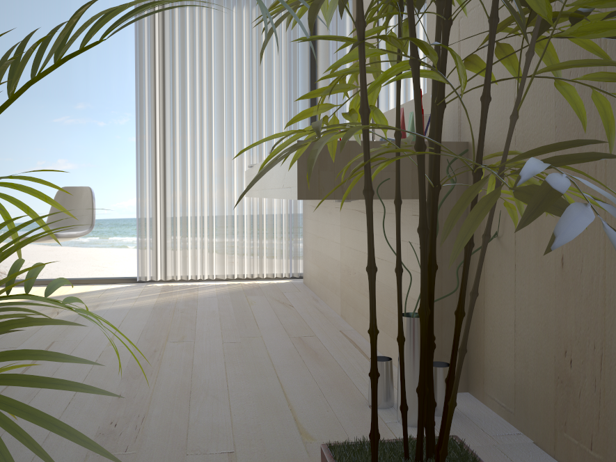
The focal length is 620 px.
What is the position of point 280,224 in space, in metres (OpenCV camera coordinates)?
(-0.19, -0.05, 4.31)

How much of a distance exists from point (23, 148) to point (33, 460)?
1343 centimetres

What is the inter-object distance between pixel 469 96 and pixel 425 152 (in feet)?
4.09

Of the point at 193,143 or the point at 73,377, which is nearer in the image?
the point at 73,377

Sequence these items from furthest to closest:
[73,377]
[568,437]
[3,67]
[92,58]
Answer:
1. [92,58]
2. [73,377]
3. [568,437]
4. [3,67]

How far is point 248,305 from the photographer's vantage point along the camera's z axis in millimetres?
3441

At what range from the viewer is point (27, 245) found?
1356cm

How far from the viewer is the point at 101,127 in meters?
13.9

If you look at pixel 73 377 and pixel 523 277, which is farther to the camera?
pixel 73 377

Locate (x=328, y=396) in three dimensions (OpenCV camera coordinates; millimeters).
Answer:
(63, 503, 1891)

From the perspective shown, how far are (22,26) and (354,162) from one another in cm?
1377

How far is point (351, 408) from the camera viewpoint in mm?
1788

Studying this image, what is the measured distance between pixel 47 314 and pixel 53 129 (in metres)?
11.6

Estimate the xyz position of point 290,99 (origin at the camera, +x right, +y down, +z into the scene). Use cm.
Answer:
(-12, -92, 430)

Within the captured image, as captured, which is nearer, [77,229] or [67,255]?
[77,229]

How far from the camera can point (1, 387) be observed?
6.50 ft

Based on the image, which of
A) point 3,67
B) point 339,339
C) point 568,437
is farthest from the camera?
point 339,339

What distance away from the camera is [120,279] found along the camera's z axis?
4.25 metres

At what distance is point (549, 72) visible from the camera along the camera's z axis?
1440mm

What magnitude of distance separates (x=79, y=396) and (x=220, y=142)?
102 inches

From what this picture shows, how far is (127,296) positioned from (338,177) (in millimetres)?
2330

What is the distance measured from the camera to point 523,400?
5.25ft

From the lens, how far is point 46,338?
2650mm
